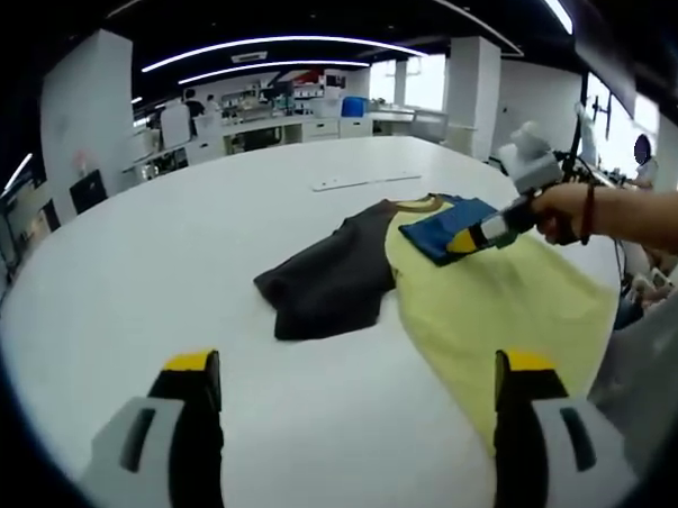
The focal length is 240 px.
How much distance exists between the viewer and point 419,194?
484 mm

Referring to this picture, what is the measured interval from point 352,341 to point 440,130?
9.178 ft

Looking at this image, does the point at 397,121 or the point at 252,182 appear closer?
the point at 252,182

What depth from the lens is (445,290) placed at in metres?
0.255

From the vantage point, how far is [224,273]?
0.952ft

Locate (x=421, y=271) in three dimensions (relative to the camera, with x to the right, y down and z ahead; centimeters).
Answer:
(10.1, 2.1, 28.0)

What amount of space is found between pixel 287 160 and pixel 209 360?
753mm

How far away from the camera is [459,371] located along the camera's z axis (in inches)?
6.80

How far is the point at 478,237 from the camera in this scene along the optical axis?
24.6cm

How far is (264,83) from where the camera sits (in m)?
4.775

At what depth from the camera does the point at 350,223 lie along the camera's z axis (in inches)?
14.57

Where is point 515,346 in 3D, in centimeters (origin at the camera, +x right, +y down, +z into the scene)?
(18.1, 9.7, 18.2)

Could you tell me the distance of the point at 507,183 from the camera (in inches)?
23.74

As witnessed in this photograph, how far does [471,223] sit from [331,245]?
10.19 inches

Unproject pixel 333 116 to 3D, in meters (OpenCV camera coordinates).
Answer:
(-0.080, -1.463, 2.231)

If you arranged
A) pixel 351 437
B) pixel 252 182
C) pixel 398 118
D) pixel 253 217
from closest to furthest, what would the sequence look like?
pixel 351 437 < pixel 253 217 < pixel 252 182 < pixel 398 118

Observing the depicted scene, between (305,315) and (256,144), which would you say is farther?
(256,144)

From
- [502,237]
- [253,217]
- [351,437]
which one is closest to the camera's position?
[351,437]

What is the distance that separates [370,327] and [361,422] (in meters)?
0.095

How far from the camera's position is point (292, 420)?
14.9 centimetres

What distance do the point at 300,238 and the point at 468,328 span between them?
25.6 centimetres

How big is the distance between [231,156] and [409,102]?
572.0cm

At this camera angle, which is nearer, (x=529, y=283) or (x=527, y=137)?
(x=527, y=137)
